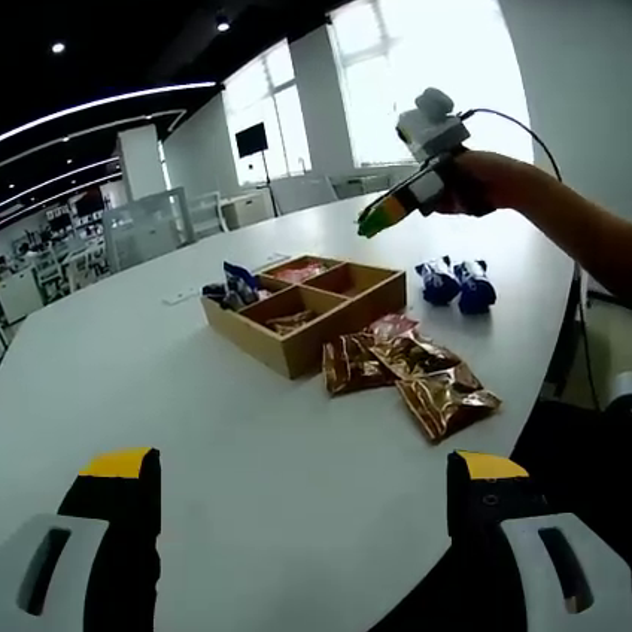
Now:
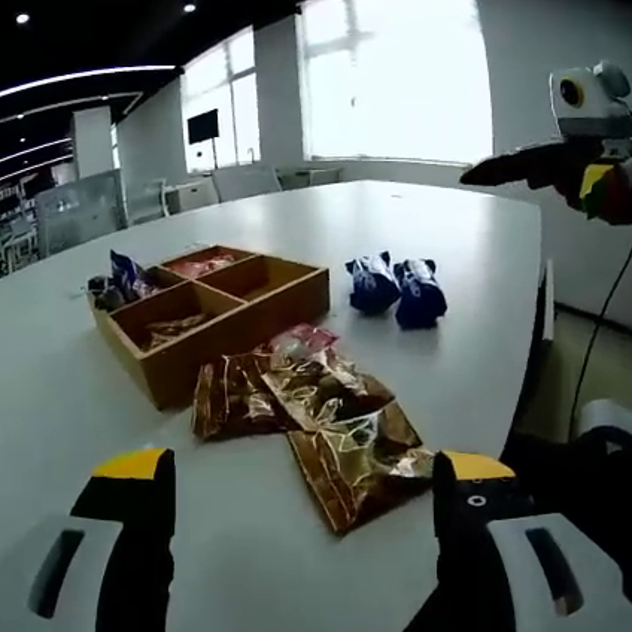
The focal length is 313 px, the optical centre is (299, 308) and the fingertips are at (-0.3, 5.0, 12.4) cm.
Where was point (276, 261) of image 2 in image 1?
[359, 267]
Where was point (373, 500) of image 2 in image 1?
[455, 419]
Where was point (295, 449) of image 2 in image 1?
[402, 391]
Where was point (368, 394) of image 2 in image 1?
[445, 357]
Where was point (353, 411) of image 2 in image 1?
[436, 367]
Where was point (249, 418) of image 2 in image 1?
[366, 376]
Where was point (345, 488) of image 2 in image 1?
[436, 412]
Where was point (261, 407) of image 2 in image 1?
[372, 369]
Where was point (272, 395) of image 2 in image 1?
[378, 361]
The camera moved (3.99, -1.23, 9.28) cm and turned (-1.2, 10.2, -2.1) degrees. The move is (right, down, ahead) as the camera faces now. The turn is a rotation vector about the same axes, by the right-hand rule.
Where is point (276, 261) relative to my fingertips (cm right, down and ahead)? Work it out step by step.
Same point in image 1: (359, 267)
Lens distortion: too large to triangulate
Depth ≈ 36.2 cm
Right of the camera = (x − centre x) × depth / focal length = (276 − 299) × 36.2 / 313 = -2.7 cm
Down from the camera = (y − centre y) × depth / focal length = (261 − 308) × 36.2 / 313 = -5.4 cm
Offset = (right, down, depth) − fingertips = (-2.7, -5.4, 36.2) − (-0.3, 5.0, 12.4) = (-2.4, -10.4, 23.8) cm
Between the fingers? no
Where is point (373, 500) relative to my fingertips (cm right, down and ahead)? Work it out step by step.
Same point in image 1: (455, 419)
Lens distortion: too large to triangulate
Depth ≈ 13.3 cm
Right of the camera ≈ 3.7 cm
Down from the camera ≈ 9.6 cm
Offset = (right, down, depth) − fingertips = (3.7, 9.6, 13.3) − (-0.3, 5.0, 12.4) = (4.0, 4.6, 0.9) cm
Between the fingers? no
